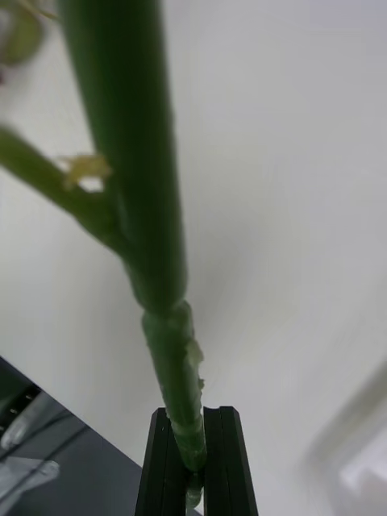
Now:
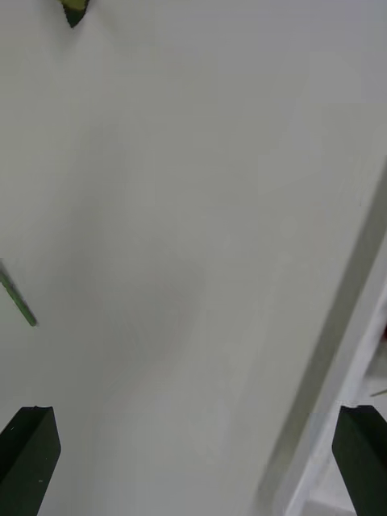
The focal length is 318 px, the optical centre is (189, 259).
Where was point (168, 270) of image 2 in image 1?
[279, 194]
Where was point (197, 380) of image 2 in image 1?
[278, 315]
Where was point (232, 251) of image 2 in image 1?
[356, 184]
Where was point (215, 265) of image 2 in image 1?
[332, 197]
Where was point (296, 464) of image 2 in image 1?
[361, 428]
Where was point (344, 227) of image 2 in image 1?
out of view
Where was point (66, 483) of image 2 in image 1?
[129, 381]
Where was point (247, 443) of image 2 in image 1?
[313, 391]
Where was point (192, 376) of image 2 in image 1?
[274, 310]
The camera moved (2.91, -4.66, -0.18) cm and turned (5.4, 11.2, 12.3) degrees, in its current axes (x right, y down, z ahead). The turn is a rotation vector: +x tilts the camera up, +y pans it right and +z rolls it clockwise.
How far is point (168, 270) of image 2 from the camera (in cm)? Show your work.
In image 1: (279, 194)
Lens distortion: small
With the camera's turn undone = (279, 194) rotated by (-5.4, -11.2, -12.3) degrees = (202, 216)
Parallax in y = 216 - 270 = -54 px
Pixels from centre = 216 - 259 = -43 px
Depth = (focal length × move down - pixels from centre × move ahead) / parallax = (318 × (-4.66) - (-43) × (-0.18)) / (-54) = (-1481.88 - 7.74) / (-54) = -1489.62 / (-54) = 27.6 cm
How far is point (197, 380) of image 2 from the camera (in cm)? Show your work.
In image 1: (278, 315)
Lens distortion: small
With the camera's turn undone = (278, 315) rotated by (-5.4, -11.2, -12.3) degrees = (228, 330)
Parallax in y = 330 - 380 = -50 px
Pixels from centre = 330 - 259 = 71 px
Depth = (focal length × move down - pixels from centre × move ahead) / parallax = (318 × (-4.66) - 71 × (-0.18)) / (-50) = (-1481.88 - (-12.78)) / (-50) = -1469.1 / (-50) = 29.4 cm
